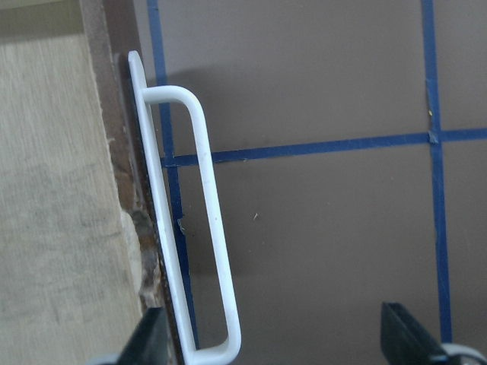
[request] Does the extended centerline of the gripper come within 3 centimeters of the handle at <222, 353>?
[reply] no
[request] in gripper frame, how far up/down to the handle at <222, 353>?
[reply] The gripper should go 4.4 centimeters down.
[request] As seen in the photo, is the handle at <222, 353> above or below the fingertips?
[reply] In the photo, the handle at <222, 353> is below the fingertips.
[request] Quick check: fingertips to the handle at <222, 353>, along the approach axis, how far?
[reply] Still 4.0 centimeters.
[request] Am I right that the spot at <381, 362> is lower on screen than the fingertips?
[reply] Yes.
